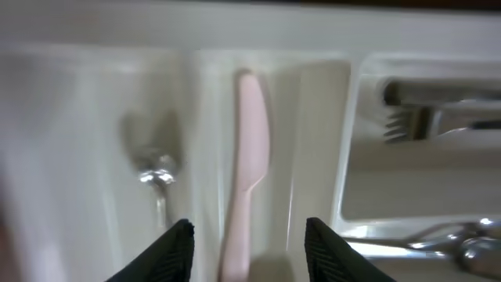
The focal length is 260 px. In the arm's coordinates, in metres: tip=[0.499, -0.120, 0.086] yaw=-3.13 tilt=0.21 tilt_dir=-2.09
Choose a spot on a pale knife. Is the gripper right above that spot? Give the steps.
Pale knife: pixel (246, 157)
Spot straight below the gripper: (237, 156)
Gap right in the image ≈ 0.007 m
Gap up in the image ≈ -0.001 m
Image right, in the arm's axes = (cos(yaw), sin(yaw)) = (cos(-3.13), sin(-3.13)) = (-1.000, -0.012)
Image up, in the arm's axes = (-sin(yaw), cos(yaw)) = (0.012, -1.000)
Move = gap right · image right + gap up · image up = 0.007 · (-1.000, -0.012) + (-0.001) · (0.012, -1.000) = (-0.007, 0.001) m
Target = tip + move = (0.499, -0.120) + (-0.007, 0.001) = (0.492, -0.119) m
Length of the move = √((-0.007)² + 0.001²) = 0.007 m
Lined up (within 0.02 m)? 0.007 < 0.02, so yes
